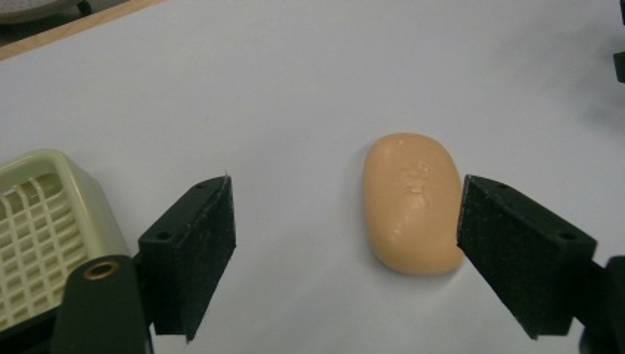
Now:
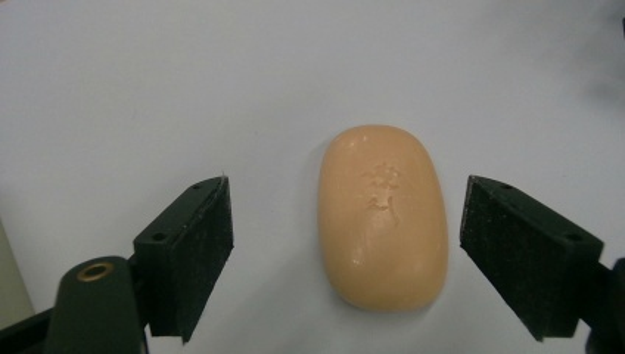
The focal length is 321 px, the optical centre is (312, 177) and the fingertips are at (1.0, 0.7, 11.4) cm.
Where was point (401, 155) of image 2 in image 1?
[430, 156]
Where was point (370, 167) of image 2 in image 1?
[406, 163]
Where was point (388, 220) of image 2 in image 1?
[421, 203]
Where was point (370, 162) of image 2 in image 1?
[406, 160]
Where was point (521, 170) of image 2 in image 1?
[526, 175]
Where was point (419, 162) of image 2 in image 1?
[444, 162]
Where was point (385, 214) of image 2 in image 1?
[418, 198]
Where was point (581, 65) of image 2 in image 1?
[581, 93]
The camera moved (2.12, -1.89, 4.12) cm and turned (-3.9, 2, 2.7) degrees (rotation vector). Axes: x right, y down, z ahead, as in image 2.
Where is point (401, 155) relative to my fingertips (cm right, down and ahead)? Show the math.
Match in image 1: (430, 156)
Lens distortion: small
Corrected for the turn = (430, 156) rotated by (3.9, -2, -2.7) degrees = (417, 129)
Parallax in y = 129 − 155 = -26 px
Pixels from centre = 129 − 177 = -48 px
Depth = (focal length × move down − pixels from centre × move ahead) ÷ parallax = (321 × (-1.89) − (-48) × 4.12) ÷ (-26) = (-606.69 − (-197.76)) ÷ (-26) = -408.93 ÷ (-26) = 15.7 cm
Right of the camera = (x − centre x) × depth ÷ focal length = (401 − 312) × 15.7 ÷ 321 = 4.4 cm
Down from the camera = (y − centre y) × depth ÷ focal length = (155 − 177) × 15.7 ÷ 321 = -1.1 cm
Offset = (right, down, depth) − fingertips = (4.4, -1.1, 15.7) − (1.0, 0.7, 11.4) = (3.4, -1.8, 4.3) cm
Would closing now pinch that exact spot? no
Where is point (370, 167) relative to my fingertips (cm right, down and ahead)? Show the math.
Match in image 1: (406, 163)
Lens distortion: small
Corrected for the turn = (406, 163) rotated by (3.9, -2, -2.7) degrees = (393, 137)
Parallax in y = 137 − 167 = -30 px
Pixels from centre = 137 − 177 = -40 px
Depth = (focal length × move down − pixels from centre × move ahead) ÷ parallax = (321 × (-1.89) − (-40) × 4.12) ÷ (-30) = (-606.69 − (-164.8)) ÷ (-30) = -441.89 ÷ (-30) = 14.7 cm
Right of the camera = (x − centre x) × depth ÷ focal length = (370 − 312) × 14.7 ÷ 321 = 2.7 cm
Down from the camera = (y − centre y) × depth ÷ focal length = (167 − 177) × 14.7 ÷ 321 = -0.5 cm
Offset = (right, down, depth) − fingertips = (2.7, -0.5, 14.7) − (1.0, 0.7, 11.4) = (1.7, -1.2, 3.3) cm
Would closing now pinch that exact spot? no
